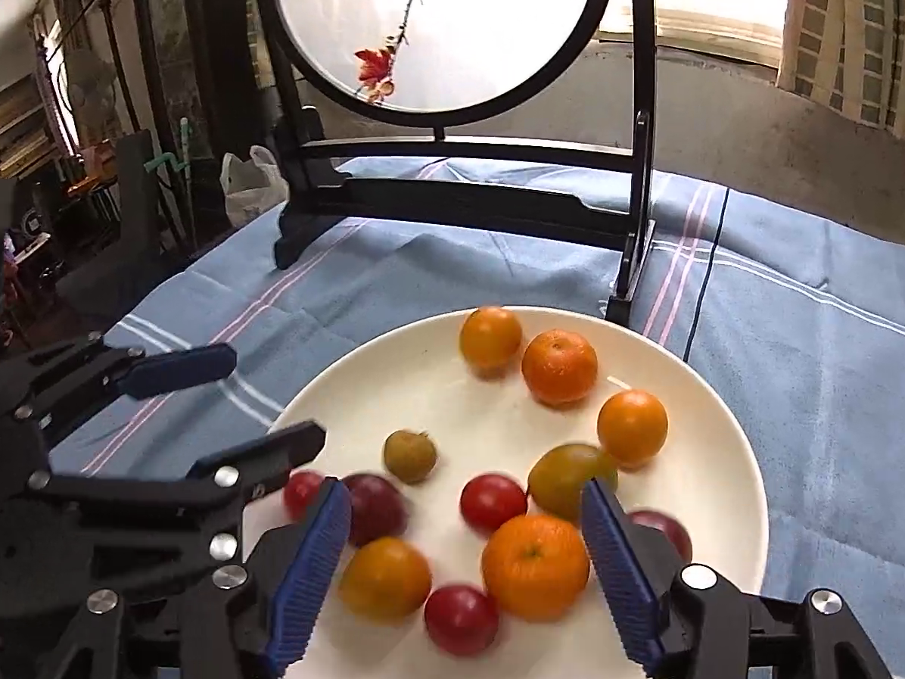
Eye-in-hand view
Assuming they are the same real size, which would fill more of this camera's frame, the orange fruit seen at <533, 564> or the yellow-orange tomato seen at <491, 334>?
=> the orange fruit
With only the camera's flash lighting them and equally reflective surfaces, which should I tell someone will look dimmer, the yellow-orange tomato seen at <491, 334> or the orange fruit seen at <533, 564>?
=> the yellow-orange tomato
